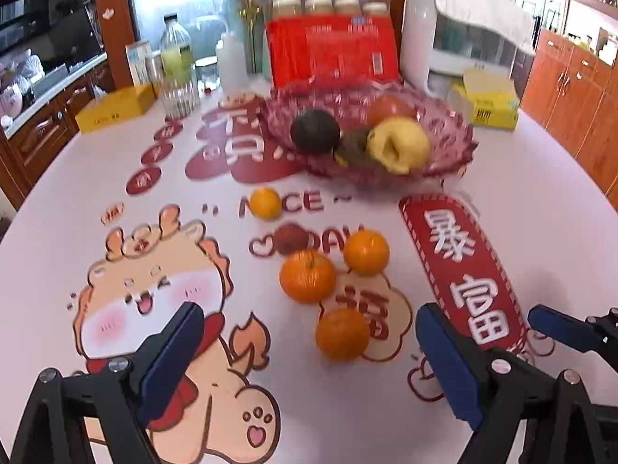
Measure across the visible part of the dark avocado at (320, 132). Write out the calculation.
Physical size ~ 5.8 cm
Endpoints: (289, 132), (341, 132)
Size in the image = 341 - 289 = 52 px
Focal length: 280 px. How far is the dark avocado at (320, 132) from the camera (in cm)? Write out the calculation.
Distance from the camera = focal length * physical size / size in the image = 280 * 5.8 / 52 = 31.2 cm
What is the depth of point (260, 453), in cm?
15.1
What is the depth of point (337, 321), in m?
0.19
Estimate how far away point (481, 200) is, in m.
0.32
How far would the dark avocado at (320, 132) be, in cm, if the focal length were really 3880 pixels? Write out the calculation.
Distance from the camera = focal length * physical size / size in the image = 3880 * 5.8 / 52 = 432.8 cm
